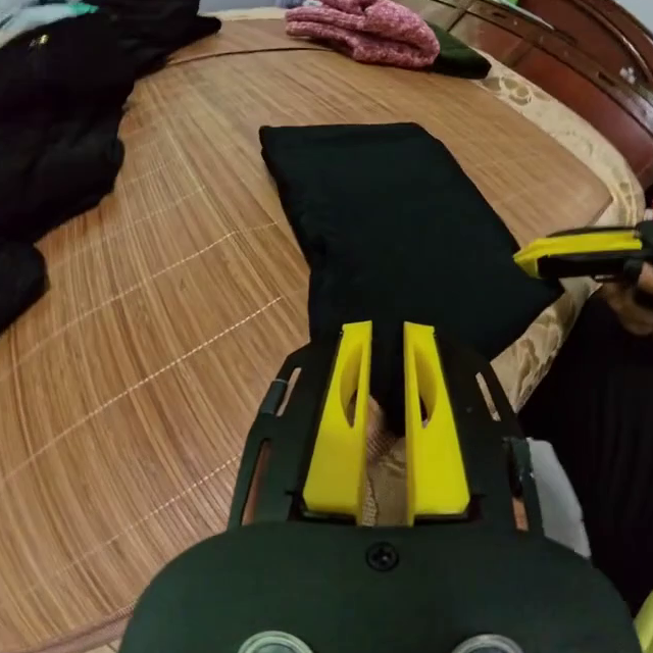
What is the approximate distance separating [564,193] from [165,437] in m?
0.579

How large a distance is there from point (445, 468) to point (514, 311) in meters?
0.161

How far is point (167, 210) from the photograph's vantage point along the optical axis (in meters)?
0.198

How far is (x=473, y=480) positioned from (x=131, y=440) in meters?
0.154

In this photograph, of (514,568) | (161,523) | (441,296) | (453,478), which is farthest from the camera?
(441,296)

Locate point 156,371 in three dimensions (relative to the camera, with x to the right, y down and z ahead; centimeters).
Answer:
(-9.4, 2.4, 14.5)

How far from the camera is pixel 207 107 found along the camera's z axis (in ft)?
0.926

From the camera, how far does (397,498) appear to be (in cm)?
13.2

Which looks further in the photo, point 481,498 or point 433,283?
point 433,283

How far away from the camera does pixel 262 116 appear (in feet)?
0.923

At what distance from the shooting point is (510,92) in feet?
1.808

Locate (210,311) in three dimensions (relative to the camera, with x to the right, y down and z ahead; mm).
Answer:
(-68, -9, 165)

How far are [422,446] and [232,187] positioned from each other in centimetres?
23.0

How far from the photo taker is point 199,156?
0.763ft

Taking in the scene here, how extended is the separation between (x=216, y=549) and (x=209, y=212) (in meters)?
0.209

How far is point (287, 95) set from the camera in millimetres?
318

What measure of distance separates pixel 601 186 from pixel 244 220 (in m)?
0.772

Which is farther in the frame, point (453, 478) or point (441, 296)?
point (441, 296)

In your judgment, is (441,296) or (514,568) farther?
(441,296)

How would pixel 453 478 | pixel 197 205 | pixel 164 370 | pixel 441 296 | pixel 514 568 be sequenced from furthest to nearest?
pixel 197 205, pixel 441 296, pixel 164 370, pixel 453 478, pixel 514 568

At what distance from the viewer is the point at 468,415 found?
0.075 metres

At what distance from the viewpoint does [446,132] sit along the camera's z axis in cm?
33.8

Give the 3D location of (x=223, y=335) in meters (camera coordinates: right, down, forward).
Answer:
(-0.058, 0.005, 0.159)
